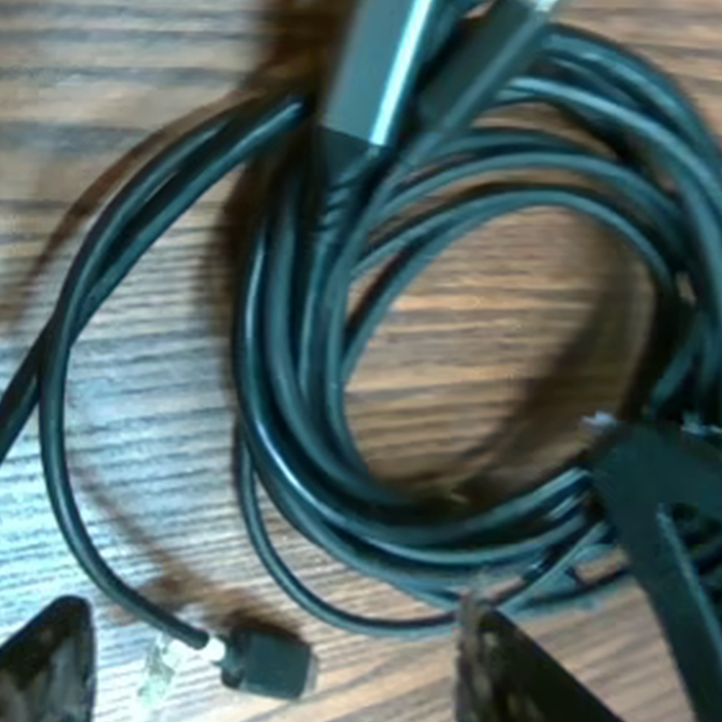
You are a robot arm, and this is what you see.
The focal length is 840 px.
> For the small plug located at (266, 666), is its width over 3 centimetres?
No
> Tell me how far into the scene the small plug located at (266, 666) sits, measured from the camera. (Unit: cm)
About 17.4 centimetres
